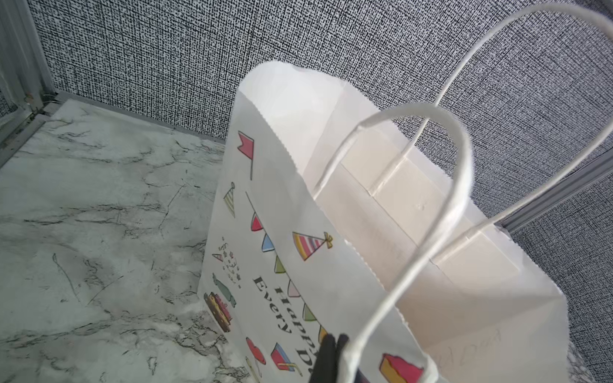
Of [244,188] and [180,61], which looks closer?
[244,188]

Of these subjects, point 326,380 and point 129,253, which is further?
point 129,253

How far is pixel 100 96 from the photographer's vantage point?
446 millimetres

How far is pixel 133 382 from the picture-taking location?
242 mm

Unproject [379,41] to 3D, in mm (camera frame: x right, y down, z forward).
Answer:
(119, -221, 395)

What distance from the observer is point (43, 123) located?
1.228ft

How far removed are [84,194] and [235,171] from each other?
11.43 inches

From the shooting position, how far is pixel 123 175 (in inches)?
14.44

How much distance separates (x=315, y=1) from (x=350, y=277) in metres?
0.389

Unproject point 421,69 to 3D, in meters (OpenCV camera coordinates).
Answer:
(0.204, -0.197, 0.424)

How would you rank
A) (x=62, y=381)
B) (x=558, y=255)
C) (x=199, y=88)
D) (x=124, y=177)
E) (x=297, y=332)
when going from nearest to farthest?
(x=297, y=332) → (x=62, y=381) → (x=124, y=177) → (x=199, y=88) → (x=558, y=255)

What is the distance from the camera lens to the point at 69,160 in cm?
35.3

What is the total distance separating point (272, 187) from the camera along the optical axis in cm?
12.6

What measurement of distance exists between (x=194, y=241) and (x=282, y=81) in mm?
257

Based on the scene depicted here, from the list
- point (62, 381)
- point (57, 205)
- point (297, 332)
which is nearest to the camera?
point (297, 332)

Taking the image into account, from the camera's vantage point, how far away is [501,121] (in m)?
0.491

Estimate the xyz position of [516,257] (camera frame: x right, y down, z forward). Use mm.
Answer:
(160, 47, 169)

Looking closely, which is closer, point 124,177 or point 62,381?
point 62,381

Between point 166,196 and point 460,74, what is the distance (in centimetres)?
51.8

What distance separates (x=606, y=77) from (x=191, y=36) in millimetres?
742

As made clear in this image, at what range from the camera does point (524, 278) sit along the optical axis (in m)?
0.170

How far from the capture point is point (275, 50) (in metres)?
0.406

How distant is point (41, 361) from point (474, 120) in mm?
690
